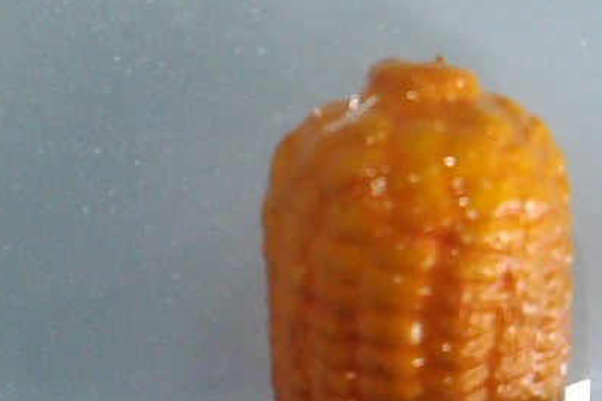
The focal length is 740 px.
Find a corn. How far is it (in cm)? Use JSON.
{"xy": [419, 215], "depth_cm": 8.8}
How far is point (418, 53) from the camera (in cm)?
12.5
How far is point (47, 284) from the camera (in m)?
0.128
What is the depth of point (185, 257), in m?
0.129
